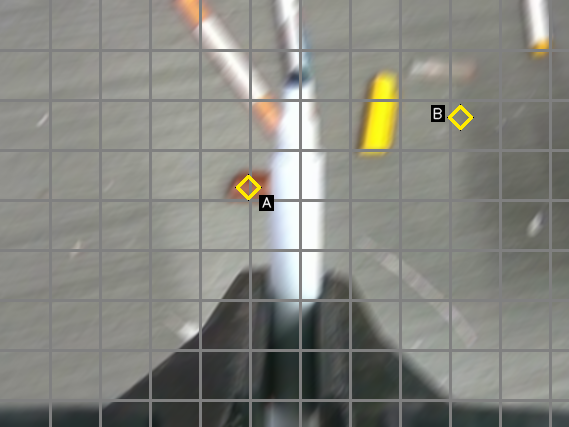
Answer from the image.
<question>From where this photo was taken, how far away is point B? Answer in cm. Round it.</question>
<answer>Approximately 39 centimetres</answer>
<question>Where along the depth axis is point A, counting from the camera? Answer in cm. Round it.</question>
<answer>Approximately 36 centimetres</answer>
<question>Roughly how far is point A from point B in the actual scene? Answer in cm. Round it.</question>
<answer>Approximately 12 centimetres</answer>
